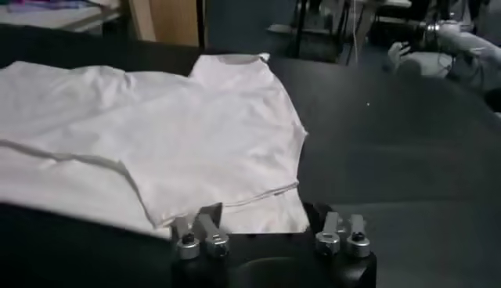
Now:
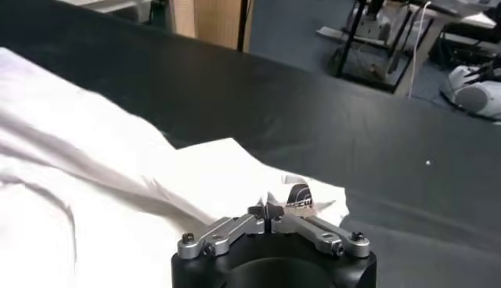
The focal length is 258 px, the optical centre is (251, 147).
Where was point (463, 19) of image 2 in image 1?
[386, 2]
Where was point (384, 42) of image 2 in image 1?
[330, 31]
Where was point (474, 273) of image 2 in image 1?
[401, 158]
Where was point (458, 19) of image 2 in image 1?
[382, 2]
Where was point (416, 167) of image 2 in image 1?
[360, 107]
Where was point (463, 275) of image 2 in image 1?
[394, 160]
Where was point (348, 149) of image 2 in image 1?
[312, 103]
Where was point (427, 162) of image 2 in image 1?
[368, 104]
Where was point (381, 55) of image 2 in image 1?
[329, 43]
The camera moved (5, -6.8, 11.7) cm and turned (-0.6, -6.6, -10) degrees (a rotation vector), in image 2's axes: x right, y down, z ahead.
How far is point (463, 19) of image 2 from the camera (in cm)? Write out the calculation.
In image 1: (386, 2)
Lens distortion: small
Without the rotation = (386, 2) rotated by (0.6, 6.6, 10) degrees = (454, 18)
Disparity in x = 454 - 463 = -9 px, too small to triangulate
Depth by eye ~ 112.8 cm
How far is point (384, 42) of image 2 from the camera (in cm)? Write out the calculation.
In image 1: (330, 31)
Lens distortion: small
Without the rotation = (330, 31) rotated by (0.6, 6.6, 10) degrees = (385, 41)
Disparity in x = 385 - 384 = 1 px, too small to triangulate
Depth by eye ~ 316.6 cm
